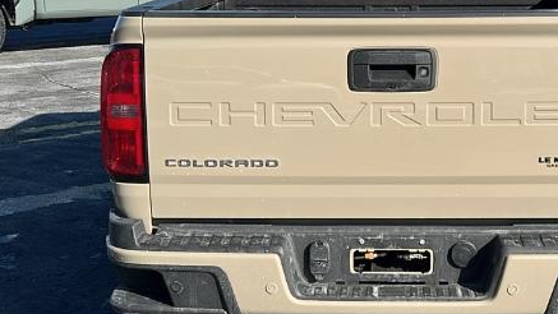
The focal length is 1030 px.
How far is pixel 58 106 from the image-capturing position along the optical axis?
31.7 feet

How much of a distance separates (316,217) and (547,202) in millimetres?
803

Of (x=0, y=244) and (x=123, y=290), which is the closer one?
(x=123, y=290)

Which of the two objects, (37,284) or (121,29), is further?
(37,284)

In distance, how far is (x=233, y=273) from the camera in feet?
11.6

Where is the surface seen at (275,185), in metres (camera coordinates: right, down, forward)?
(-0.01, 0.10, 3.56)

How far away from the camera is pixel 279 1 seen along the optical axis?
4906 millimetres

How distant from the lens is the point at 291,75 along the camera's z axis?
3.44 metres

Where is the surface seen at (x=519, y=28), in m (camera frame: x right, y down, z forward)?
(0.79, -0.42, 3.33)

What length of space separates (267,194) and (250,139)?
207mm

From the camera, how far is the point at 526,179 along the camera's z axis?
346cm

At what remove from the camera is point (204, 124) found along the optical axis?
11.5 feet

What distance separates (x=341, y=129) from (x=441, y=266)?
59 cm

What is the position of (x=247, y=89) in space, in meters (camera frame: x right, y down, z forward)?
(-0.11, -0.23, 3.47)

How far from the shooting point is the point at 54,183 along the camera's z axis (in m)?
7.04

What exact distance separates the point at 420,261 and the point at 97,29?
12.4 meters

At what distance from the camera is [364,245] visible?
3.54 meters

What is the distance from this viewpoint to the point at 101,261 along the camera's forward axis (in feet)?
18.2

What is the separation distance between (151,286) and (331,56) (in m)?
1.05

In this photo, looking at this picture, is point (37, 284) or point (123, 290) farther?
point (37, 284)

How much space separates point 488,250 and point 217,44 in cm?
116
